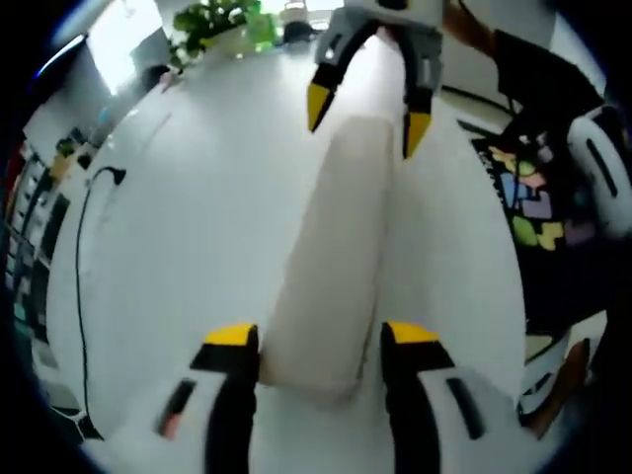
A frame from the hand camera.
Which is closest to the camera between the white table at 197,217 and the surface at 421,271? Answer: surface at 421,271
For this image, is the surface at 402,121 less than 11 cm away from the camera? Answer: no
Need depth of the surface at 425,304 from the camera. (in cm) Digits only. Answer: 13.5
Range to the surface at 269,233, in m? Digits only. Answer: 0.170
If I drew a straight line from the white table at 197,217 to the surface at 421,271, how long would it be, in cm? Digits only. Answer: 21.3
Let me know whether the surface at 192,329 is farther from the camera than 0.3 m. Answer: no
